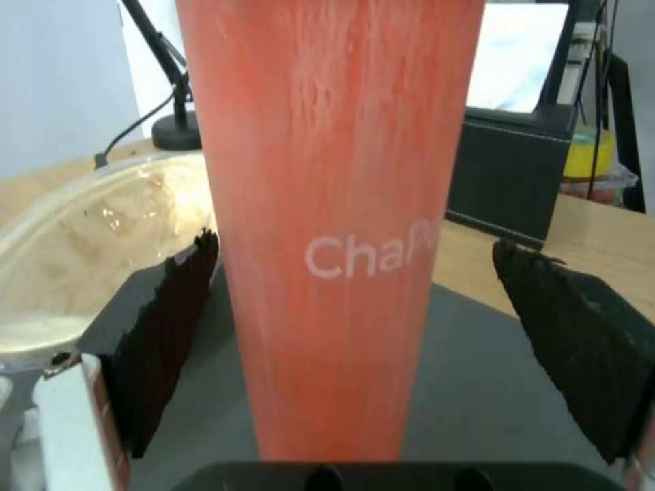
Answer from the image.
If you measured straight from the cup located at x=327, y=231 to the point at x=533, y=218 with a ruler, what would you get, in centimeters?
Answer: 33.2
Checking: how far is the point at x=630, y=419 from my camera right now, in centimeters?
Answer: 7.4
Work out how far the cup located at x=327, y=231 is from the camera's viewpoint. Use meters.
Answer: 0.078
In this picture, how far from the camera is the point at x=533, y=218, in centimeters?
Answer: 33.6
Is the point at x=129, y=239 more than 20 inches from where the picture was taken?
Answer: no
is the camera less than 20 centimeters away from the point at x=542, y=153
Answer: no
